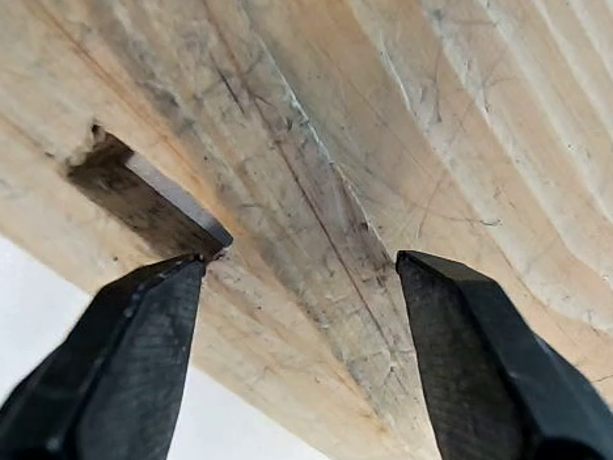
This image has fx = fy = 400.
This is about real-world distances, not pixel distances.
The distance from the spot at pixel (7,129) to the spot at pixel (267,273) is 6 centimetres.
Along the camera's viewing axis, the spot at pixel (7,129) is 8 centimetres out.
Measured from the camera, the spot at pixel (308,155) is 9 centimetres away.
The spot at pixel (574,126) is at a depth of 13 centimetres.
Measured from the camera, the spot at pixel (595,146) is 13 centimetres away.
